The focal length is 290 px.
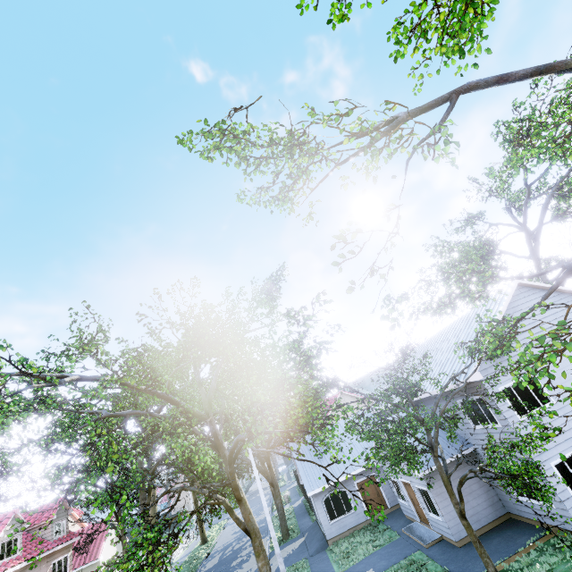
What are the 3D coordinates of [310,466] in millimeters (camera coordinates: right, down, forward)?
(1872, 13783, 21781)

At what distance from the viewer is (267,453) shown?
26156 millimetres

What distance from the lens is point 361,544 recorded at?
56.6 ft

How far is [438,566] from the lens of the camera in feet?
40.4

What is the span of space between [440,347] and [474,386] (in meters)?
6.14

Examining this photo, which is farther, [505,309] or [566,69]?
[505,309]

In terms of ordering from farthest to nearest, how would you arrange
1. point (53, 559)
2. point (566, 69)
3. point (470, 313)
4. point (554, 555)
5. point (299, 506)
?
point (299, 506) → point (53, 559) → point (470, 313) → point (554, 555) → point (566, 69)

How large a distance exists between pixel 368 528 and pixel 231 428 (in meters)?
12.5

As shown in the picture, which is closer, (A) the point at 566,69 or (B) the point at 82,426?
(A) the point at 566,69

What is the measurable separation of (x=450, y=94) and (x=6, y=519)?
32.2 metres

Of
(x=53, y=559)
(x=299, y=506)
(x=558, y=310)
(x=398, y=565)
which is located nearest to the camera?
(x=398, y=565)

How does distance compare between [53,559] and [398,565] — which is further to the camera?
[53,559]

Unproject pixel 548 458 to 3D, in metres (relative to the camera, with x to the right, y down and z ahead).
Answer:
(10.39, 6.85, 11.33)

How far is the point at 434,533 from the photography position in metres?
14.6

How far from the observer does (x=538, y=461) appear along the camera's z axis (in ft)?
30.6

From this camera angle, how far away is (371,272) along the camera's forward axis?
472cm

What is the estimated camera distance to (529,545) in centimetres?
1123

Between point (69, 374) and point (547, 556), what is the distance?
17378 mm

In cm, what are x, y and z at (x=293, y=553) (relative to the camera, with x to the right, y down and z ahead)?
(55, 1925, 2056)

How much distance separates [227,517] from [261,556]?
4435 cm

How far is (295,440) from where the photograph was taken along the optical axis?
9070 millimetres

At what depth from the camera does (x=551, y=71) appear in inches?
215

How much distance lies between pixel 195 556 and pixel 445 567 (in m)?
30.9
